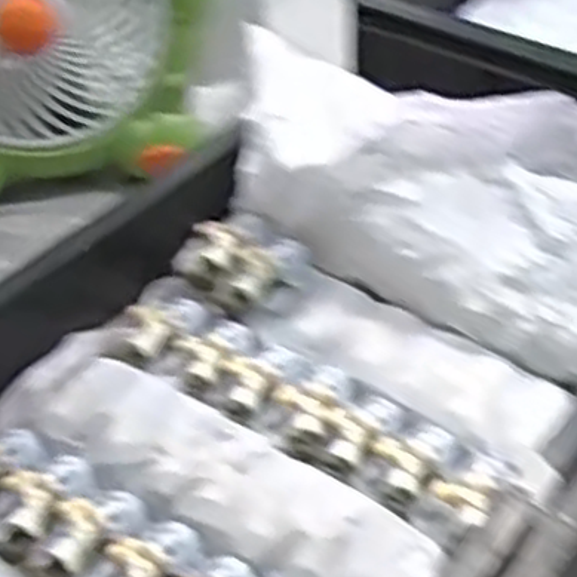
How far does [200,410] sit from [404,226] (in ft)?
0.515

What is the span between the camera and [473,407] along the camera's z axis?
569 millimetres

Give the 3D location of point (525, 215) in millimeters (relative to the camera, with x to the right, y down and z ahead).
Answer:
(138, -42, 591)

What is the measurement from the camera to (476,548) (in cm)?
41.2

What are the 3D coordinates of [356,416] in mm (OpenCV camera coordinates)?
(39, 72, 571)

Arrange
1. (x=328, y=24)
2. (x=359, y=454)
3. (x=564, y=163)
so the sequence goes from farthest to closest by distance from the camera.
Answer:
(x=328, y=24)
(x=564, y=163)
(x=359, y=454)

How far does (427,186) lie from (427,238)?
3.4 cm

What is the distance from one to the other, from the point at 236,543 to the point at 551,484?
16.1 centimetres

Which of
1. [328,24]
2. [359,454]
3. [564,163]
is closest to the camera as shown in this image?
[359,454]

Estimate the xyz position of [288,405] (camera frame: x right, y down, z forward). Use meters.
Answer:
(0.000, 0.067, 0.578)

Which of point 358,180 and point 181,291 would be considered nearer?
point 358,180

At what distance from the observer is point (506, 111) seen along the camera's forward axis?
61.8 centimetres

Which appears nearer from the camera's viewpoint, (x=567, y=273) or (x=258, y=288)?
(x=567, y=273)

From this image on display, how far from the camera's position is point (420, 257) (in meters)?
0.588

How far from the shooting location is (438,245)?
58.4cm

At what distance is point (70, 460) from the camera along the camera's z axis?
56.2cm

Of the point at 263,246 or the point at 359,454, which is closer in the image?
the point at 359,454

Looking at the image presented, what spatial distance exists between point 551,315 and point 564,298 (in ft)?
0.039

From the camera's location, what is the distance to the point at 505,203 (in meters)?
0.598

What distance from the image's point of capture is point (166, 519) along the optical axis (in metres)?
0.529

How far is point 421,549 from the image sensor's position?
481 millimetres

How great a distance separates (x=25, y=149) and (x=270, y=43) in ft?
0.742

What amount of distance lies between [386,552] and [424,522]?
0.045m
